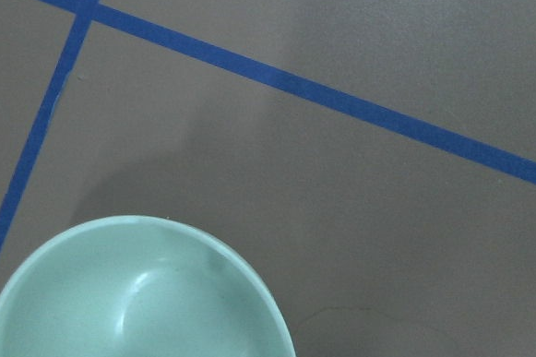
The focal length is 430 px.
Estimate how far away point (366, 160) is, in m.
0.216
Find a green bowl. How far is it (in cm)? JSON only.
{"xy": [124, 292], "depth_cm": 21.8}
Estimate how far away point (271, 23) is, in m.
0.225
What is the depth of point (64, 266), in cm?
19.3
